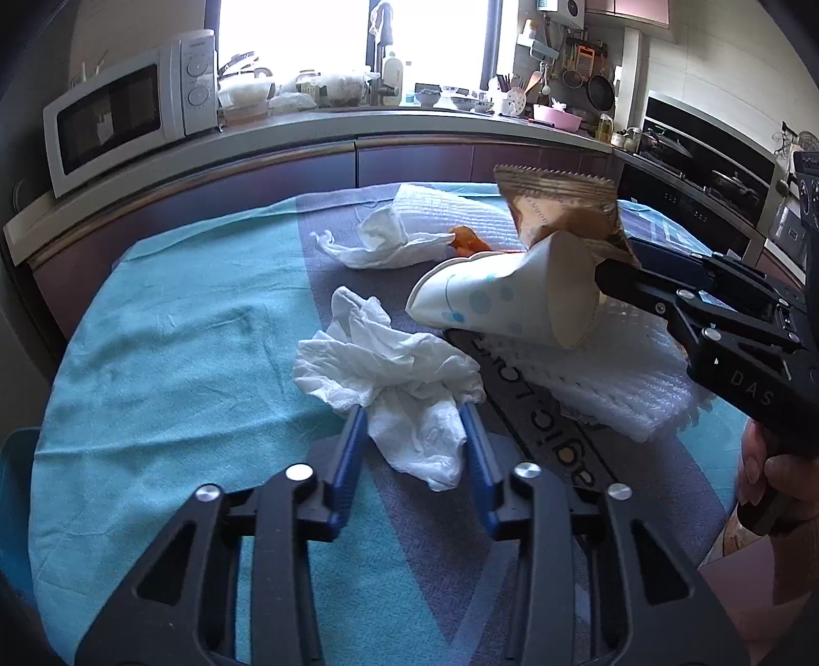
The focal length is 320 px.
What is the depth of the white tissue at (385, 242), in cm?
22.4
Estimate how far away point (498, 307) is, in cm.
12.9
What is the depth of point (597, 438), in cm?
13.3
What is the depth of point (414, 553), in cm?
9.4
